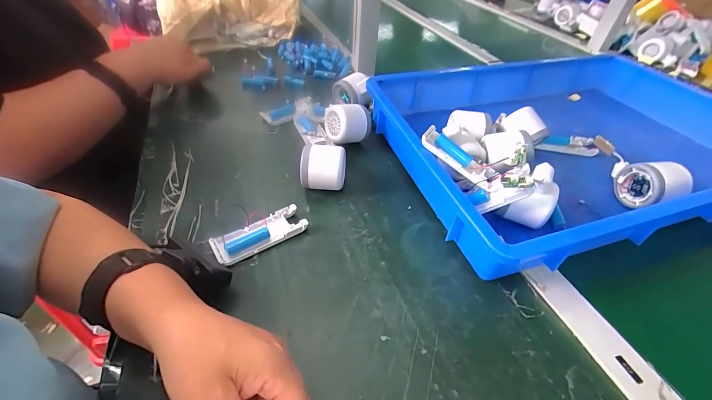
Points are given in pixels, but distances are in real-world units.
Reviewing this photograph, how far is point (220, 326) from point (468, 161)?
30.8 cm

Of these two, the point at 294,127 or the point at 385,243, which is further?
the point at 294,127

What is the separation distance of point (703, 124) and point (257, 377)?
2.887 ft

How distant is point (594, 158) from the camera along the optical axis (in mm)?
490

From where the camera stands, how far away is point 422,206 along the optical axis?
411mm

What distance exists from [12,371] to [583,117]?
0.83m

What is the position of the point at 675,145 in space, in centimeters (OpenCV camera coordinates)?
(55.5, -9.4, 54.1)

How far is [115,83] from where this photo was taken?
18.76 inches

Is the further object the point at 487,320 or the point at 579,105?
the point at 579,105

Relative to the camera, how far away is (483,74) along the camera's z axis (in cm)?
55.6

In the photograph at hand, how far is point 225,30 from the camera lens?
78.9cm

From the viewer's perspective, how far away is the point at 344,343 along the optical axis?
0.28 metres

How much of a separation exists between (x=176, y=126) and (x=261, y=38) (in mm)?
380

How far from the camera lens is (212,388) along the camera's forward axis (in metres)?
0.19

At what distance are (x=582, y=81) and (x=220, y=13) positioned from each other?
2.724 feet

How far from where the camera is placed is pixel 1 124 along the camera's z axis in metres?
0.40

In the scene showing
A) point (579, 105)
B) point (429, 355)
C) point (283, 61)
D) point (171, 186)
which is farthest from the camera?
point (283, 61)

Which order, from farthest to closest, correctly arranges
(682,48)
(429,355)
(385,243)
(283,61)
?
(682,48), (283,61), (385,243), (429,355)

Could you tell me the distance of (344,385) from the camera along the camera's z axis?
0.26 meters

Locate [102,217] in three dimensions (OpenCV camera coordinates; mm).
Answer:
(-237, 16, 292)

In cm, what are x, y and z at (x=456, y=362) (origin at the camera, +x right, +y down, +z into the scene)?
(9.0, 14.5, 27.9)

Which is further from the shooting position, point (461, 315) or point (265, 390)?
point (461, 315)

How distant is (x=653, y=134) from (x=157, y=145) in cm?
84.6
